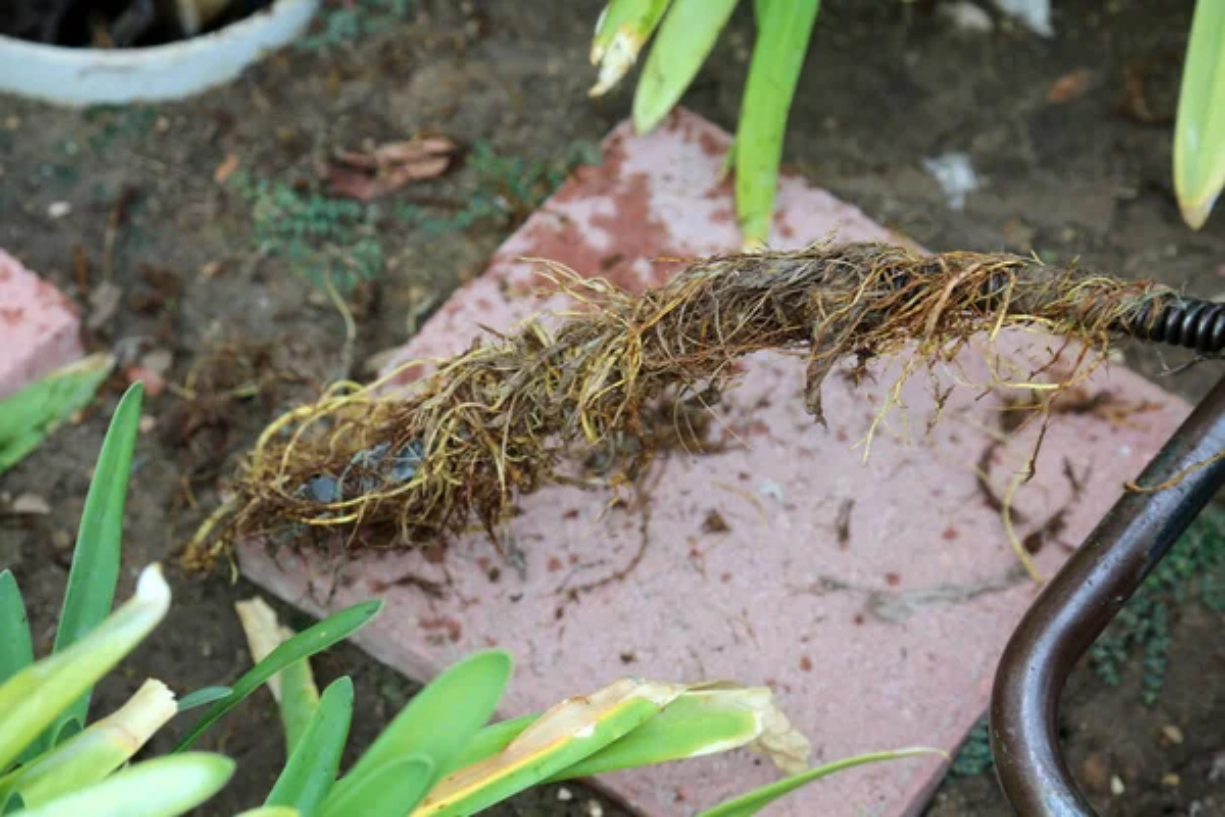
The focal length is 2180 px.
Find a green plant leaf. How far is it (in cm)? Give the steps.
Location: (99, 538)
Edges: (50, 738), (131, 387)
Apparent size = sqrt((131 - 50)^2 + (738 - 387)^2) = 360 px
Real size ≈ 14.7 cm
Depth = focal length * real size / apparent size = 2180 * 14.7 / 360 = 89.0 cm
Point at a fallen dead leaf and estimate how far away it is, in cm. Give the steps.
Location: (388, 168)
Edges: (329, 182), (456, 150)
Apparent size = sqrt((456 - 329)^2 + (182 - 150)^2) = 131 px
Real size ≈ 7.2 cm
Depth = focal length * real size / apparent size = 2180 * 7.2 / 131 = 119.8 cm
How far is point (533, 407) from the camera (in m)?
0.931
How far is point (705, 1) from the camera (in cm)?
102.1
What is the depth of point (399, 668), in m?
1.037
